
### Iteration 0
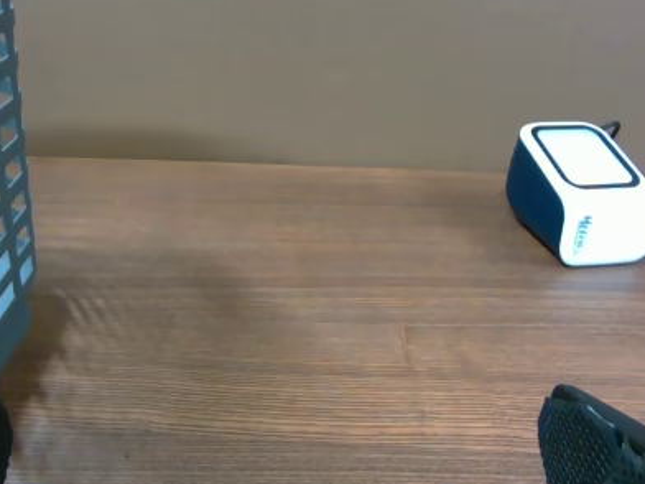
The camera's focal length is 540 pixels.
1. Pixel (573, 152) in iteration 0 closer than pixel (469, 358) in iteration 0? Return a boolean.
false
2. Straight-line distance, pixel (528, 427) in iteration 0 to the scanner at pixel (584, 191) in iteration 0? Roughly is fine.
221 millimetres

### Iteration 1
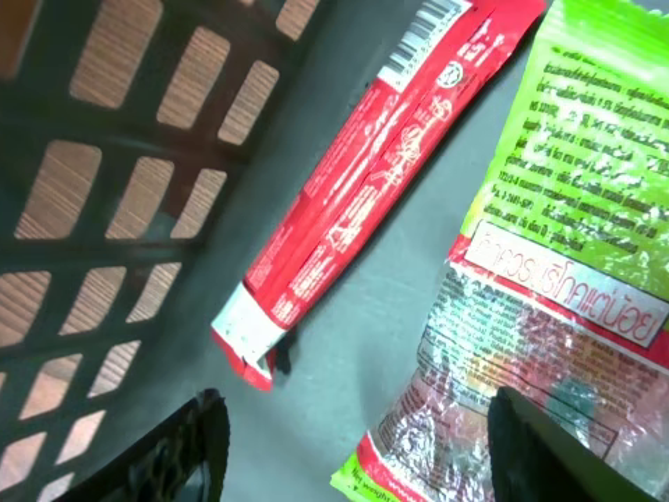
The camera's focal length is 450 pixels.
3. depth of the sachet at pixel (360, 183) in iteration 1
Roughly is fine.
145 millimetres

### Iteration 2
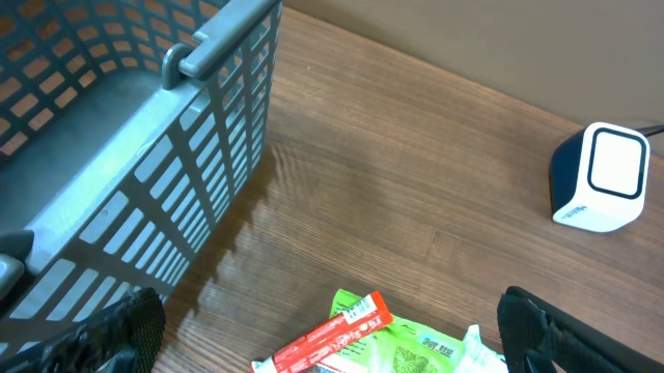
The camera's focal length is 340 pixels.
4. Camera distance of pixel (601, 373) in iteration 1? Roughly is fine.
112 millimetres
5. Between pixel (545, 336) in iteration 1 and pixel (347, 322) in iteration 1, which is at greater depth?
pixel (347, 322) in iteration 1

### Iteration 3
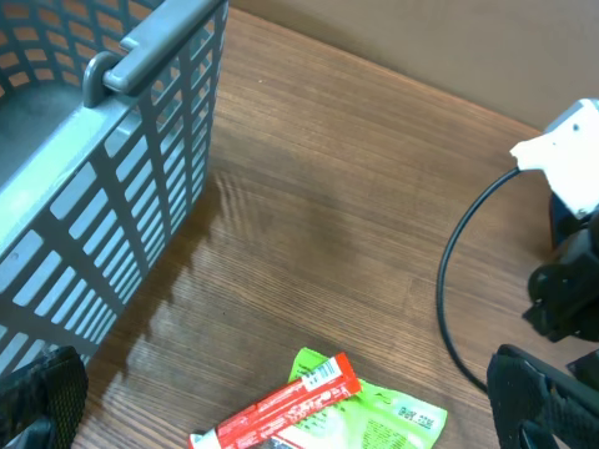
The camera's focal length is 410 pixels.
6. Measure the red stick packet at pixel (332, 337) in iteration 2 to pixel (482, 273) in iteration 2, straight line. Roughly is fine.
210 millimetres
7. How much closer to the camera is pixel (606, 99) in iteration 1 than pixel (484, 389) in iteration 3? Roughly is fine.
283 millimetres
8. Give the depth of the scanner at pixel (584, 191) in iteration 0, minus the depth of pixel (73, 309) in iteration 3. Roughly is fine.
221 millimetres
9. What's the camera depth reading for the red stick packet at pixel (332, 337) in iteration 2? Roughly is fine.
334 millimetres
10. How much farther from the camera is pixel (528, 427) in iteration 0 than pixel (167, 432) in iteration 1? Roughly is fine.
248 millimetres
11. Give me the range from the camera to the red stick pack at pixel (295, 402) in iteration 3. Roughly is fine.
334 millimetres
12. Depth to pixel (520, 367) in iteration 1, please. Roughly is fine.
119 millimetres
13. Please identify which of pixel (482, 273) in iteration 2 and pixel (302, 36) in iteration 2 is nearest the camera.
pixel (482, 273) in iteration 2
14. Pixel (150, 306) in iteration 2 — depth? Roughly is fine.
90 millimetres
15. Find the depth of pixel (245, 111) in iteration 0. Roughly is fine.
594 millimetres
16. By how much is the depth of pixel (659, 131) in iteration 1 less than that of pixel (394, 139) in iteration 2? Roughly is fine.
379 millimetres
